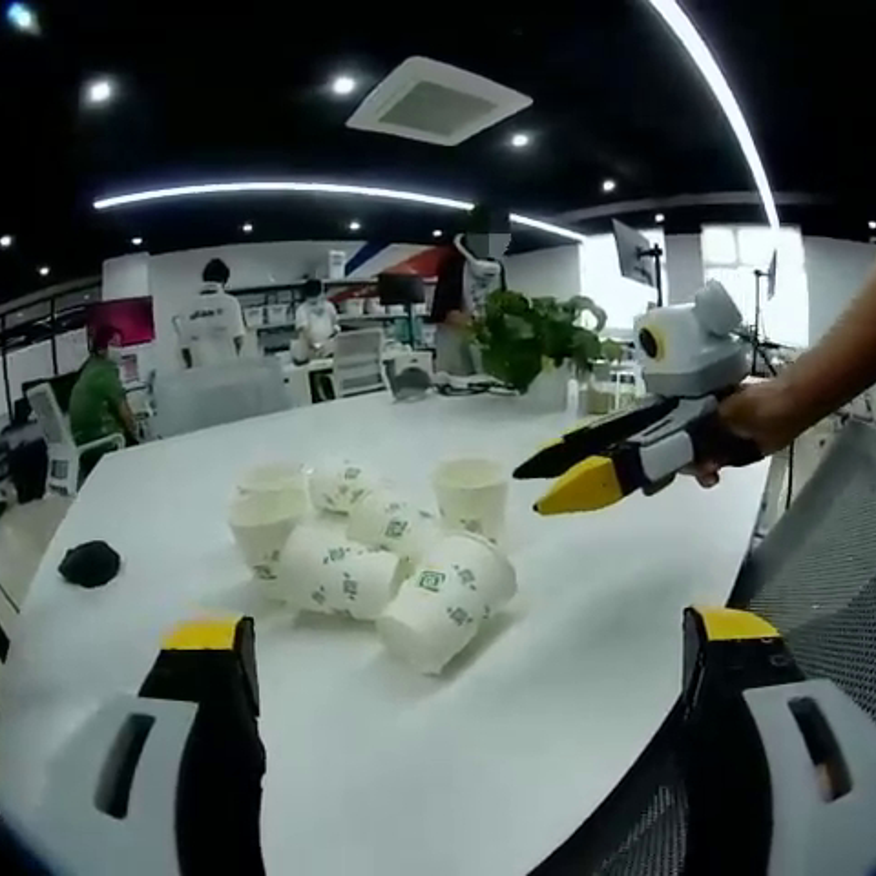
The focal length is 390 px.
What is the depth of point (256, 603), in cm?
28.1
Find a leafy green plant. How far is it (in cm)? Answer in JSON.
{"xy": [524, 336], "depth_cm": 82.5}
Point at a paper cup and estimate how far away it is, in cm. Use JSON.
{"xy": [338, 482], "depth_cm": 41.8}
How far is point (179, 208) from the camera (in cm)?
292.6
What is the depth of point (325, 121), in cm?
225.9
